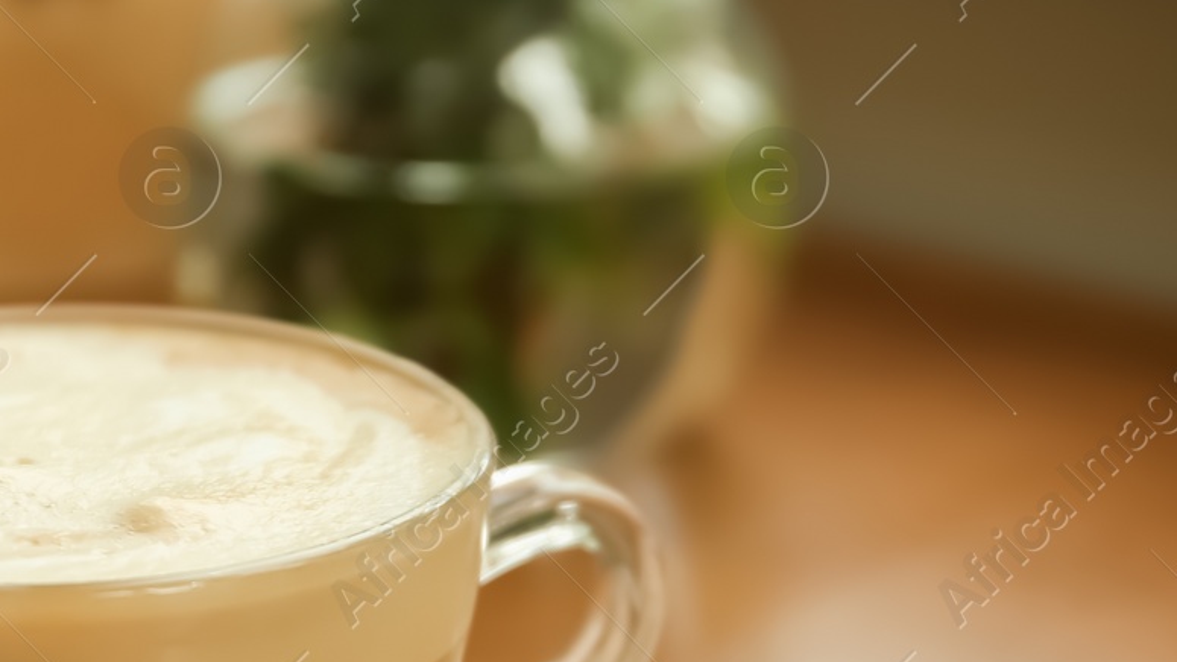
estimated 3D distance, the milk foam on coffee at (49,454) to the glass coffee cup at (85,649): 4 cm.
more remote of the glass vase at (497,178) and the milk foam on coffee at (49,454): The glass vase.
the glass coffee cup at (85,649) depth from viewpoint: 38 cm.
